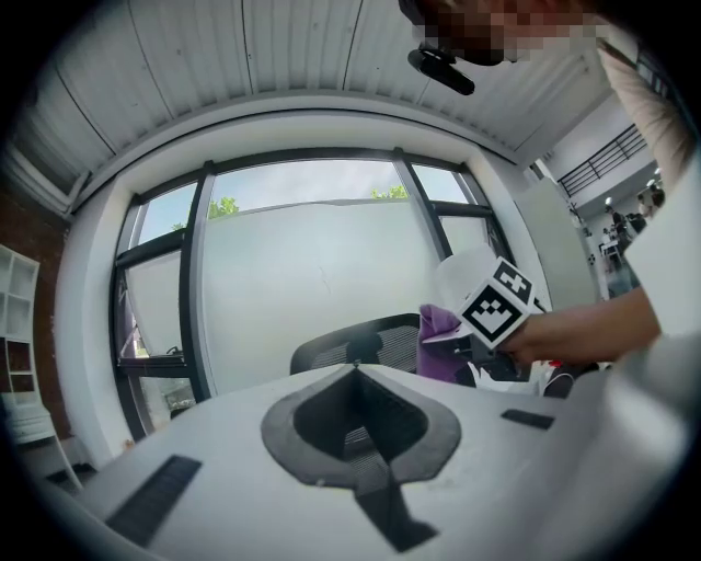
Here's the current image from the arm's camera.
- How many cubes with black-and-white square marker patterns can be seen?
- There is one marker-patterned cube.
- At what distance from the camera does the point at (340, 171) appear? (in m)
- It's 1.262 m away.
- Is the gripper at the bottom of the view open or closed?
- The jaws at the bottom appear to be closed, with their tips meeting around a dark central opening.
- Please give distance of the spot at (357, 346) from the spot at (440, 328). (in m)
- Roughly 0.159 m in a straight line.
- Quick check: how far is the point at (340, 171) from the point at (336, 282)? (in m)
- roughly 0.978 m
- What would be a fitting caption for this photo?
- A fisheye view of a person holding a device with a marker cube in a bright room with large frosted windows.
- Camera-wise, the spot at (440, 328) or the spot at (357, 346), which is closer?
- The nearer one is the spot at (440, 328).
